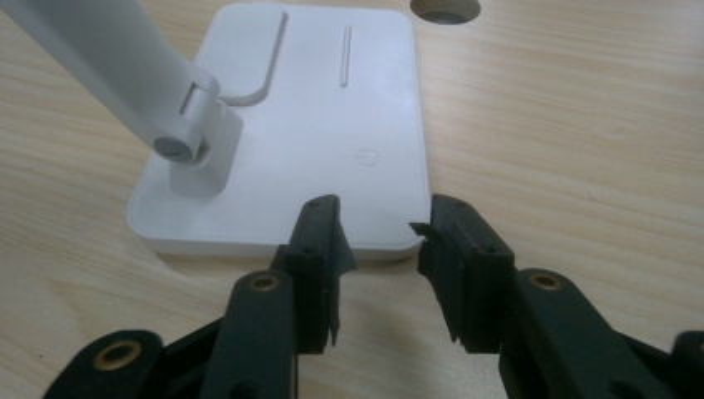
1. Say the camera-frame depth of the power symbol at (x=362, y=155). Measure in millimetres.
163 mm.
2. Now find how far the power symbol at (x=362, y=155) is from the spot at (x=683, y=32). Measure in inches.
9.3 in.
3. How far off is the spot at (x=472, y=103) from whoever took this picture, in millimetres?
199 mm.
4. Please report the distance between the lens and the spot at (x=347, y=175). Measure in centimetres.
15.7 cm.
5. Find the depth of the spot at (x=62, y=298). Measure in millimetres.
143 mm.
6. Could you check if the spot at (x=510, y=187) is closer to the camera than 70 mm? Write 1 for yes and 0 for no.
0
